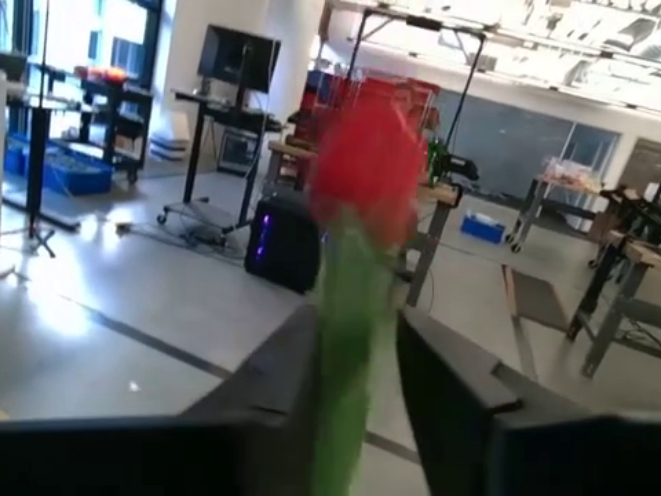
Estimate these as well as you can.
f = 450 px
distance the point at (474, 215) and the point at (226, 148)
I need it in m.
~2.74 m

Find the distance between the point at (226, 148) and the camera. I need it in m.
~4.66 m

How far would I have to move to get from the point at (73, 69) to the point at (534, 72) in a straight line, in m?
~4.34 m

How much distance separates the camera from the point at (73, 69), in m?
~3.78 m

The point at (453, 174) vs the point at (534, 72): is the first one farther from the camera? (Y/N)
N

